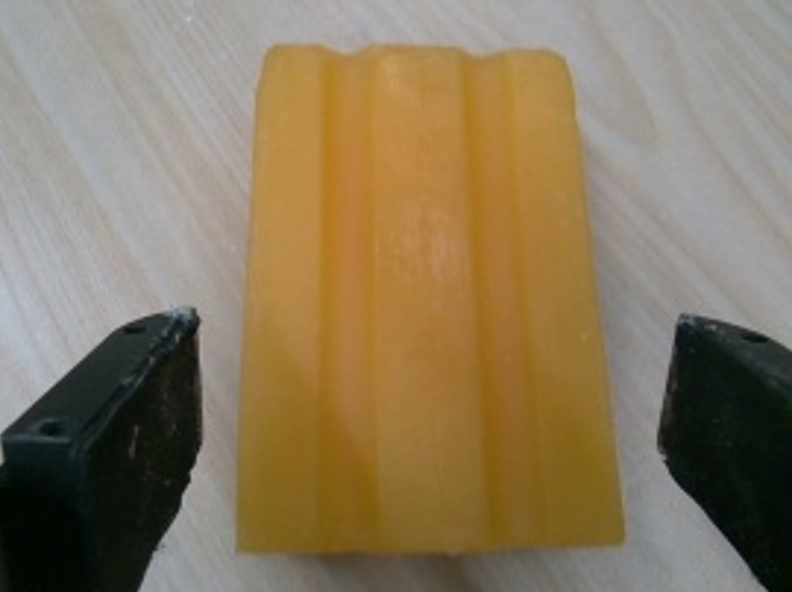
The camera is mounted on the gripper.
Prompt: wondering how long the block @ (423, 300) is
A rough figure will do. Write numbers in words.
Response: Four inches

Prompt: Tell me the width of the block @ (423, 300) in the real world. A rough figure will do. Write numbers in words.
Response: Three inches

